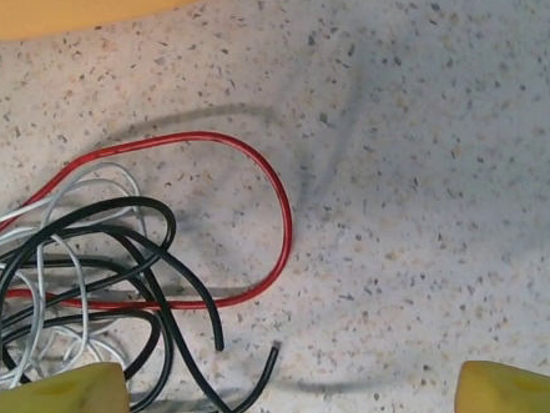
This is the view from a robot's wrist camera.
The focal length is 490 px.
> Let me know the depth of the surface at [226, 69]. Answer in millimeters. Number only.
195
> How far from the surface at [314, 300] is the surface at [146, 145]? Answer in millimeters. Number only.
90
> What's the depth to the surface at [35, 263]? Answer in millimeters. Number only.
200
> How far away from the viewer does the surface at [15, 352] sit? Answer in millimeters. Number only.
205
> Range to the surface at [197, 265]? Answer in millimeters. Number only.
193
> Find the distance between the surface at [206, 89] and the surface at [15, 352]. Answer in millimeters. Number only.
135
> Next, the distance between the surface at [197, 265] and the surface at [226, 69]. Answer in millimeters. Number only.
79
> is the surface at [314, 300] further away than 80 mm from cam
Yes.
